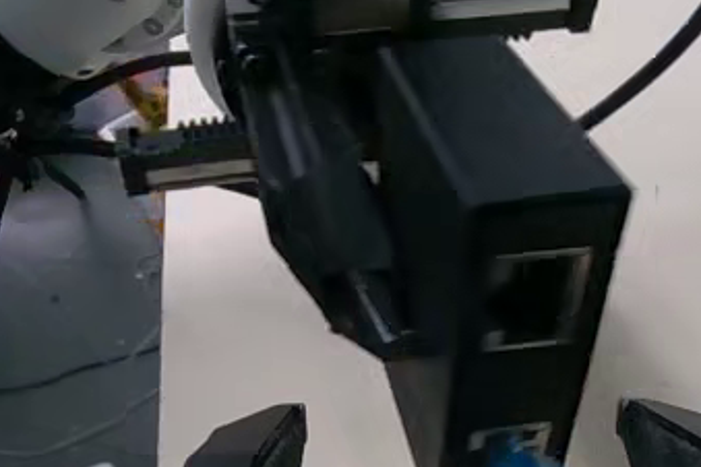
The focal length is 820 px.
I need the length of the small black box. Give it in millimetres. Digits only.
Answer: 59
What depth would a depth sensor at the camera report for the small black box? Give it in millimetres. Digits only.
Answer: 96
